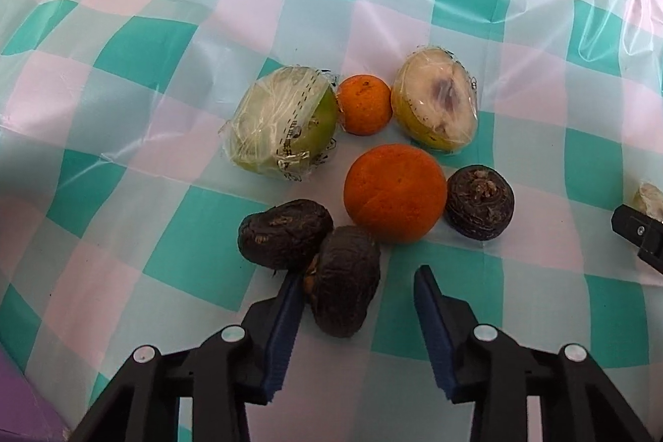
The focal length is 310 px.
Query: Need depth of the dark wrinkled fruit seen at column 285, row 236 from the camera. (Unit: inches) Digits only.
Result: 4.5
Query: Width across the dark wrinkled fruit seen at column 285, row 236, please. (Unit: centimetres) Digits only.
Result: 2.6
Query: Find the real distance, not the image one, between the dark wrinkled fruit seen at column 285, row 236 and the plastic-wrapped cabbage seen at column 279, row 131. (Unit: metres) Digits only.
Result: 0.051
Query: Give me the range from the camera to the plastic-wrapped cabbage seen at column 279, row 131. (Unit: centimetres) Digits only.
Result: 13.7
